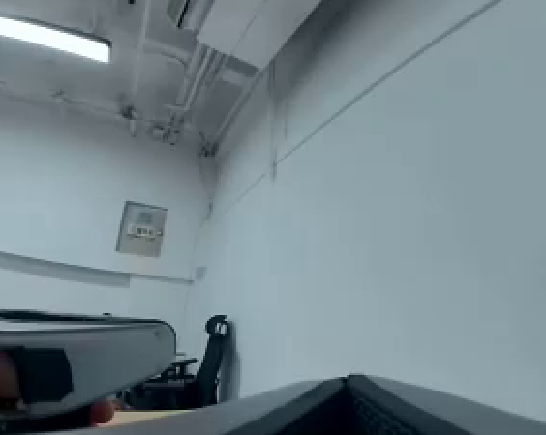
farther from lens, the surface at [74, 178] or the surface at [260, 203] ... The surface at [74, 178]
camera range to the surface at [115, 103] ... 2.89m
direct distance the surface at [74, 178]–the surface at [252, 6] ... 2.54m
